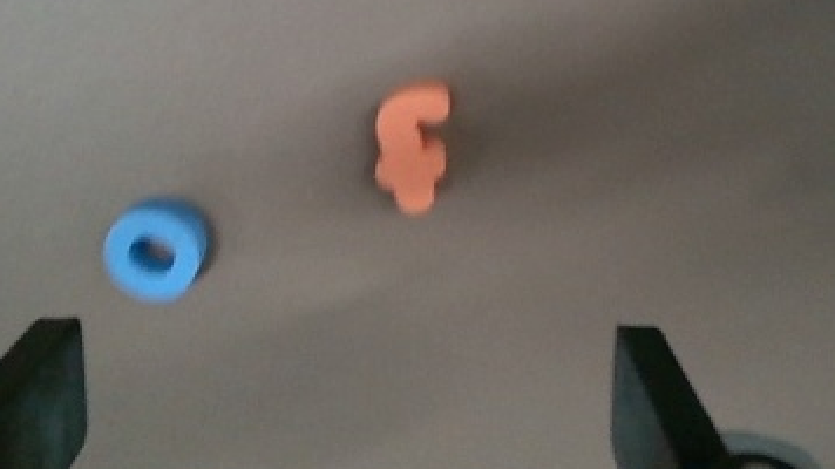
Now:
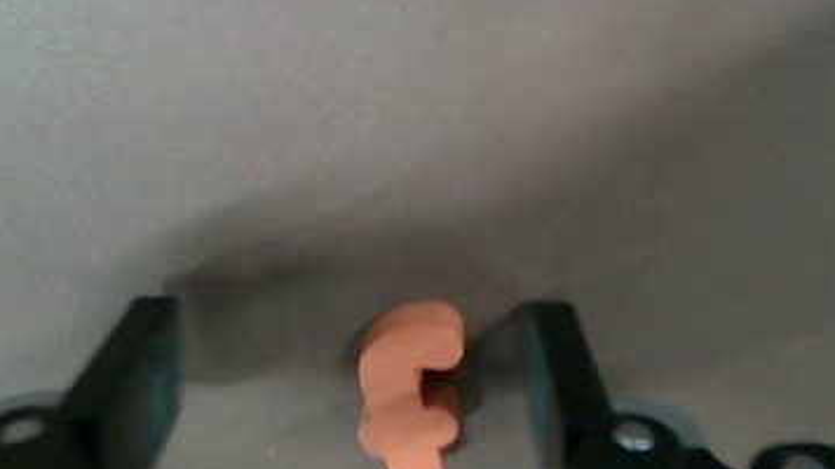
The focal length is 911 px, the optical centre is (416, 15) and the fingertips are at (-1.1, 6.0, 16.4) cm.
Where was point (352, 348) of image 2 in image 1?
[372, 112]
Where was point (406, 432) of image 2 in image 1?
[409, 171]
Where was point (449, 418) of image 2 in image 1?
[439, 160]
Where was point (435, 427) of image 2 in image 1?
[429, 167]
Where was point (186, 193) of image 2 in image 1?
out of view
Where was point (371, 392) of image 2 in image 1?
[385, 143]
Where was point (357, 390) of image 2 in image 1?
[375, 140]
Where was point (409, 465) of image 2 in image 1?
[411, 196]
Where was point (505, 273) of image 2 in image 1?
[481, 61]
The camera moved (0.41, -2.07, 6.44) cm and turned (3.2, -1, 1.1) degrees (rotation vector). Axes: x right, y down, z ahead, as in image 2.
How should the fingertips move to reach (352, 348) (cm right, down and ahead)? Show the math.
Match in image 1: (372, 112)
Lens distortion: small
Corrected for the turn = (372, 112) rotated by (-3.2, 1, -1.1) degrees = (390, 164)
Shift in y = 164 - 348 = -184 px
Pixels from centre = 164 - 15 = 149 px
Depth = (focal length * move down - pixels from centre * move ahead) / shift = (911 * (-2.07) - 149 * 6.44) / (-184) = (-1885.77 - 959.56) / (-184) = -2845.33 / (-184) = 15.5 cm
Right of the camera = (x - centre x) * depth / focal length = (352 - 416) * 15.5 / 911 = -1.1 cm
Down from the camera = (y - centre y) * depth / focal length = (348 - 15) * 15.5 / 911 = 5.7 cm
Offset = (right, down, depth) - fingertips = (-1.1, 5.7, 15.5) - (-1.1, 6.0, 16.4) = (0.0, -0.3, -0.9) cm
Would the fingertips close on that exact spot? yes
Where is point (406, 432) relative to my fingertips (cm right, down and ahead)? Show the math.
Match in image 1: (409, 171)
Lens distortion: small
Corrected for the turn = (409, 171) rotated by (-3.2, 1, -1.1) degrees = (428, 224)
Shift in y = 224 - 432 = -208 px
Pixels from centre = 224 - 15 = 209 px
Depth = (focal length * move down - pixels from centre * move ahead) / shift = (911 * (-2.07) - 209 * 6.44) / (-208) = (-1885.77 - 1345.96) / (-208) = -3231.73 / (-208) = 15.5 cm
Right of the camera = (x - centre x) * depth / focal length = (406 - 416) * 15.5 / 911 = -0.2 cm
Down from the camera = (y - centre y) * depth / focal length = (432 - 15) * 15.5 / 911 = 7.1 cm
Offset = (right, down, depth) - fingertips = (-0.2, 7.1, 15.5) - (-1.1, 6.0, 16.4) = (0.9, 1.1, -0.9) cm
Would the fingertips close on that exact spot? maybe
